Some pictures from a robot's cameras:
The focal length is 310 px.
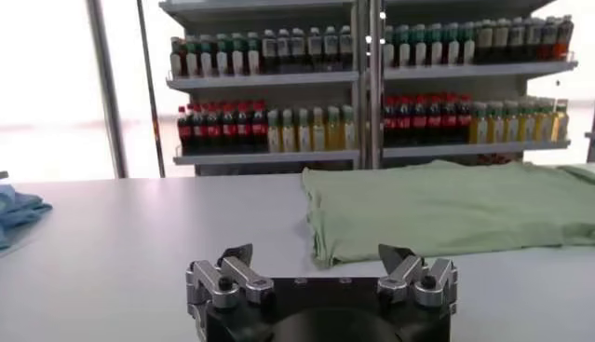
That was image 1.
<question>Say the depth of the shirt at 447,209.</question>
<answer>47.3 cm</answer>
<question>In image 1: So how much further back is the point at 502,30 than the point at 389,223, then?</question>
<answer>93.2 cm</answer>
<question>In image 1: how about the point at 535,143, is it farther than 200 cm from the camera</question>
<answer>No</answer>
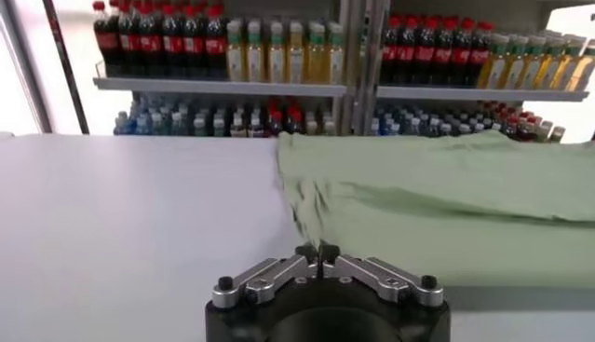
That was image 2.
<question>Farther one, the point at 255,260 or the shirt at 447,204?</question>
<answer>The shirt at 447,204</answer>
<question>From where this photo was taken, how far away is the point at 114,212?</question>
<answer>28.6 cm</answer>
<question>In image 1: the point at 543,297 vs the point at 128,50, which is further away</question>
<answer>The point at 128,50</answer>
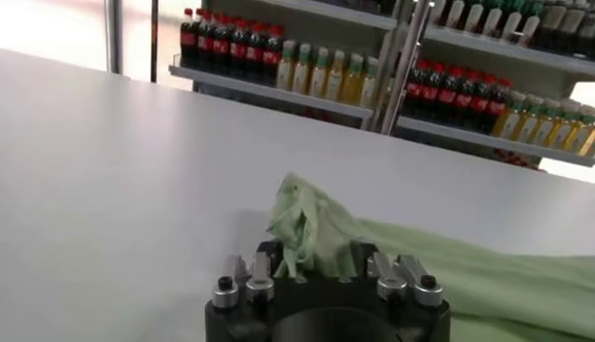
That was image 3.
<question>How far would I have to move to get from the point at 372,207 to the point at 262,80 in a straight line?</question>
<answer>109.0 cm</answer>
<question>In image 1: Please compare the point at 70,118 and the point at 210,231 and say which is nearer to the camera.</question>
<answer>The point at 210,231</answer>
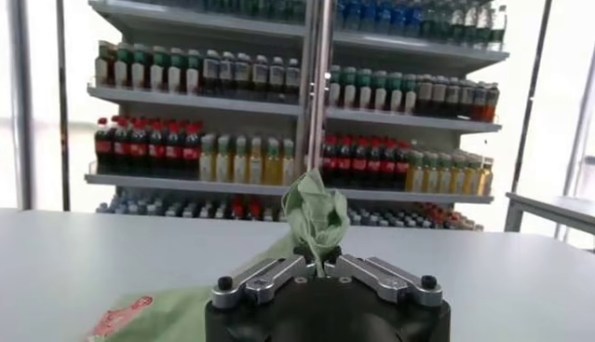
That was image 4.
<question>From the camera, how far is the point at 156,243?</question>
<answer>50.6 cm</answer>
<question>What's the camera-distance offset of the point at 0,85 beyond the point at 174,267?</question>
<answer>130.9 cm</answer>
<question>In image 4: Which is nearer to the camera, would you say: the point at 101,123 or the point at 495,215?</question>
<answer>The point at 101,123</answer>
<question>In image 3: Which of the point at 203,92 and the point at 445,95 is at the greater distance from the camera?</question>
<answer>The point at 203,92</answer>
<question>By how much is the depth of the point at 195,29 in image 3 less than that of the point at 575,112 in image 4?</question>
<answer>84.9 cm</answer>
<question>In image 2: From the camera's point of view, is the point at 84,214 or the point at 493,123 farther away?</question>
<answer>The point at 493,123</answer>
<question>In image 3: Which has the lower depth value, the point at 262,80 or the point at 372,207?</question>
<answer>The point at 372,207</answer>
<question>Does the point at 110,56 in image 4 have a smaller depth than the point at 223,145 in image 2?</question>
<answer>No</answer>
